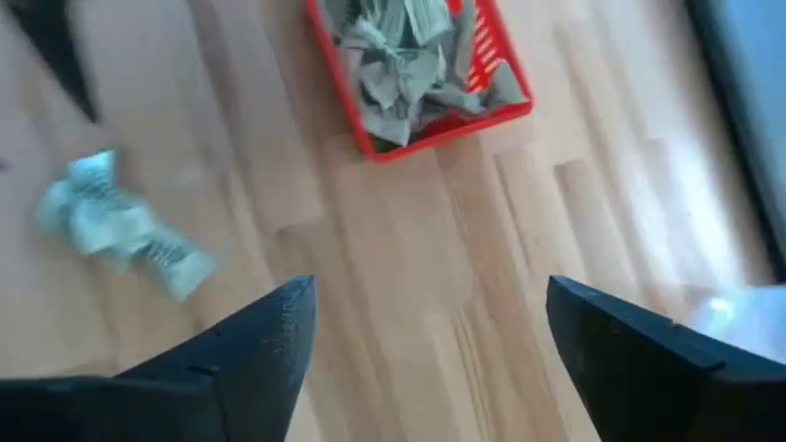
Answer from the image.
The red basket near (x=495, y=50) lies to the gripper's right.
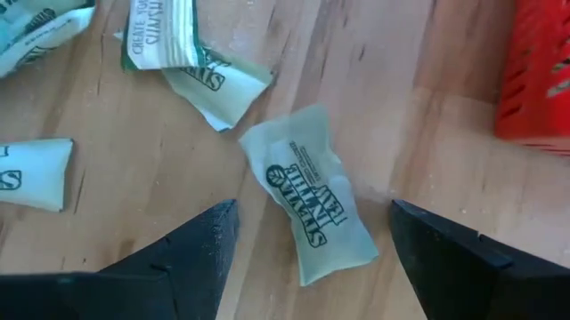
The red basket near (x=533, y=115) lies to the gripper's right.
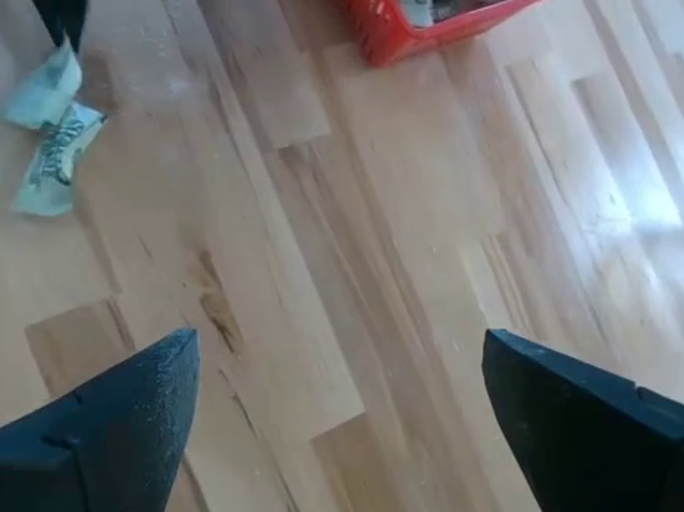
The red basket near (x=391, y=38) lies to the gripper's right.
